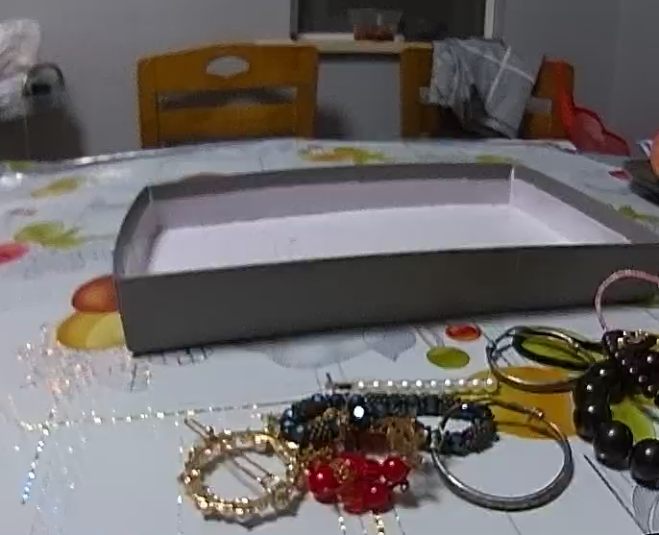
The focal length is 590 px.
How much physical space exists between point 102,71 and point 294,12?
0.486 metres

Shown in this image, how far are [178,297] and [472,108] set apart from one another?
1.169m

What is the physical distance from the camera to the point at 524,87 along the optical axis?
1.302m

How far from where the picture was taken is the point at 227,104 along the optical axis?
4.567ft

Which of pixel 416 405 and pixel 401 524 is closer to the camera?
pixel 401 524

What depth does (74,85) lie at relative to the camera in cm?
134.8

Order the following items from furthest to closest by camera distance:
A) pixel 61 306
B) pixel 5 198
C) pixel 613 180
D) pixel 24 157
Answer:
pixel 24 157
pixel 613 180
pixel 5 198
pixel 61 306

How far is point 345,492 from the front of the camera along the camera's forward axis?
16.6 centimetres

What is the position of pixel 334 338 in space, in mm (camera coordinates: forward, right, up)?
(267, 2, -32)

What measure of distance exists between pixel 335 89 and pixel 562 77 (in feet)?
1.814

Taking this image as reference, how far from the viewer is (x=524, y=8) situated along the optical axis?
56.68 inches

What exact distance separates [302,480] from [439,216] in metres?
0.303

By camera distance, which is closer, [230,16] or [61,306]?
[61,306]

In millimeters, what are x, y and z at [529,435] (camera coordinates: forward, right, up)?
(197, 72, -59)

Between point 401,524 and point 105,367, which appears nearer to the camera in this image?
point 401,524

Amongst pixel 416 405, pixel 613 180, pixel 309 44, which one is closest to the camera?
pixel 416 405

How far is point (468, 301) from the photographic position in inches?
11.09

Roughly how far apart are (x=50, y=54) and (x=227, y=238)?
122.7 cm

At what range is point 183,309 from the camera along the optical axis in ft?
0.825

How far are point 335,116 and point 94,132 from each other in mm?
610

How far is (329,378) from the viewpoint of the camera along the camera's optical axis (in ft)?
0.771

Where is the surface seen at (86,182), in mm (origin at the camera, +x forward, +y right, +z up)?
(607, -263, 100)

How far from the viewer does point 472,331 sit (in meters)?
0.274
